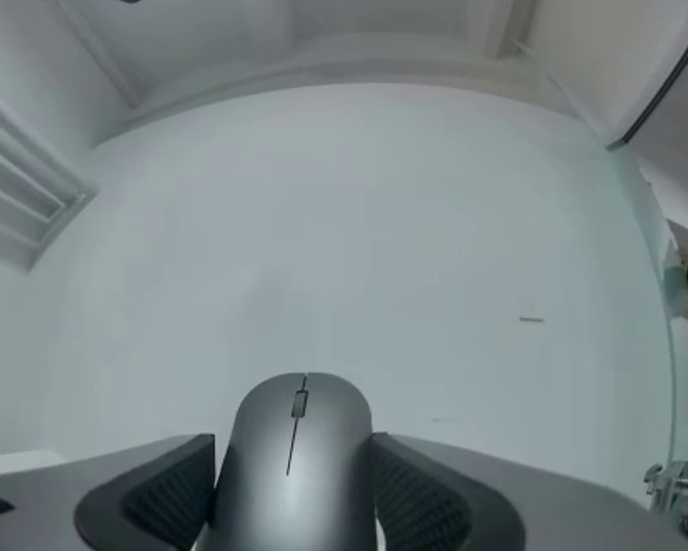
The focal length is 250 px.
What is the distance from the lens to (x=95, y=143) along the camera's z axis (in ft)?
3.90

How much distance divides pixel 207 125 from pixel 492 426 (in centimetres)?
159.1

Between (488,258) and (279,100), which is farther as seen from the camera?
(279,100)

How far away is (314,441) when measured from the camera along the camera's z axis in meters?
0.08

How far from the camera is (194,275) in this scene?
72.6 centimetres

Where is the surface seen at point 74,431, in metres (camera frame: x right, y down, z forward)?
(-1.002, 0.570, 0.493)

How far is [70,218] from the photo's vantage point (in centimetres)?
89.3

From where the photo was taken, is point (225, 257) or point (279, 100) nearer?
point (225, 257)

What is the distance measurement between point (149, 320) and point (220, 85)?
174.1 centimetres

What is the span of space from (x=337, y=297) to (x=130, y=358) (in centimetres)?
71.6

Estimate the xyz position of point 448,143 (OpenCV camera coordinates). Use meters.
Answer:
(0.406, -0.499, 0.922)

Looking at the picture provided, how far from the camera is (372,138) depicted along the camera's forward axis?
933 millimetres

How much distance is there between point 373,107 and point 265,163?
0.53 metres

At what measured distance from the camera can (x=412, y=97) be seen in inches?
41.23

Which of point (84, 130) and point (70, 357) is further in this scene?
point (84, 130)

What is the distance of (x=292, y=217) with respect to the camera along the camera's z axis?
798 mm

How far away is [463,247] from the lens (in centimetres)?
75.2

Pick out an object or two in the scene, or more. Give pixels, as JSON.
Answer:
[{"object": "mouse", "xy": [292, 533]}]
